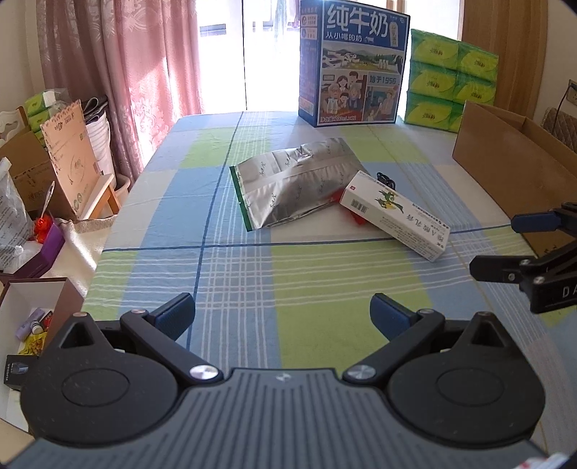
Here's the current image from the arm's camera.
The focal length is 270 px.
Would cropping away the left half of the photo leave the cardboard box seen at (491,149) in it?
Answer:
yes
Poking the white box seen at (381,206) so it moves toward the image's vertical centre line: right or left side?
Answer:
right
